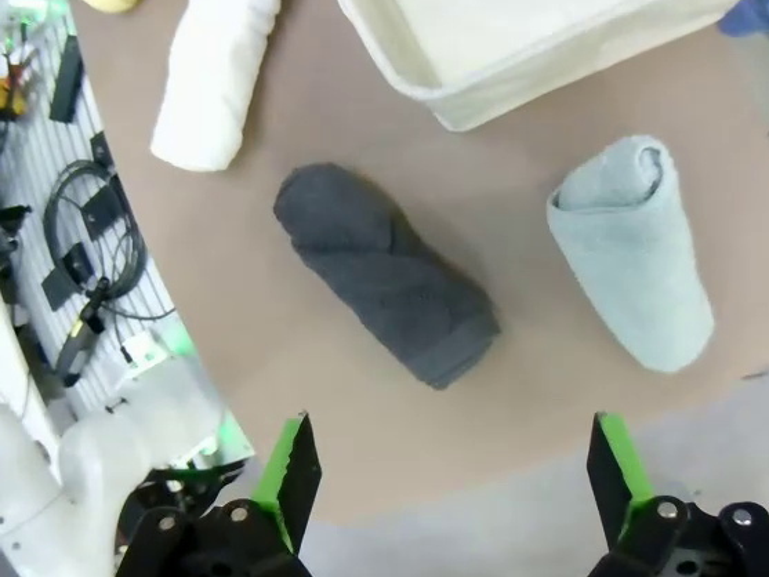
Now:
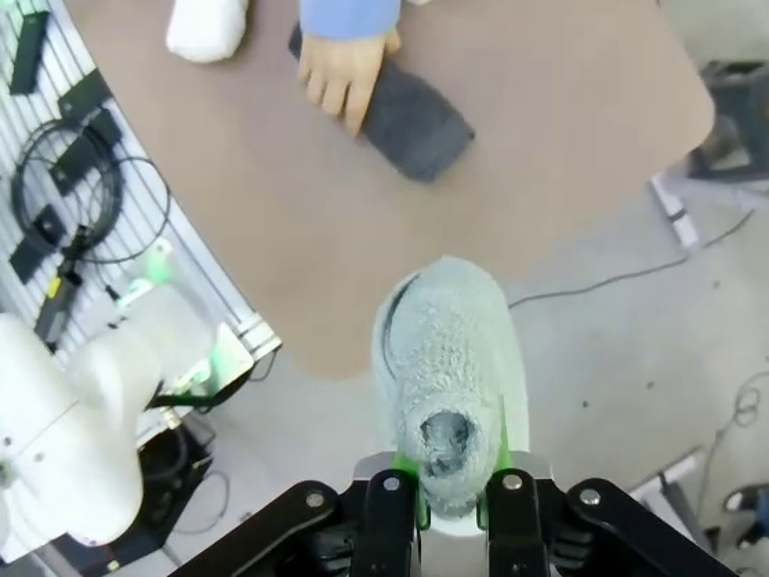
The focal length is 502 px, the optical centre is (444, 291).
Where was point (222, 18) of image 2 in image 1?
[207, 131]
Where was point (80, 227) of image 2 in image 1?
[103, 277]
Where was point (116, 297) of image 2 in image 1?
[130, 360]
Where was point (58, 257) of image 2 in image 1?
[84, 298]
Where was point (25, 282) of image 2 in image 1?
[55, 309]
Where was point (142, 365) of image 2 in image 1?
[130, 458]
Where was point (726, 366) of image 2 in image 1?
out of view
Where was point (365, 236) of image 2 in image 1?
[360, 398]
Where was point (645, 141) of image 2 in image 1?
[719, 346]
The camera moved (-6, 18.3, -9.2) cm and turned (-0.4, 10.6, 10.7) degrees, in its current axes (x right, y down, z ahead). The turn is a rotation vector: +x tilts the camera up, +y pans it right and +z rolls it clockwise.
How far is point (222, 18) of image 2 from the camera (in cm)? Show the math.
Same point in image 1: (207, 131)
Lens distortion: too large to triangulate
Depth by eye ~ 41.8 cm
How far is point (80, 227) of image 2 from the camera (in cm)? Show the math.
Same point in image 1: (103, 277)
Lens distortion: too large to triangulate
Depth by eye ~ 62.2 cm
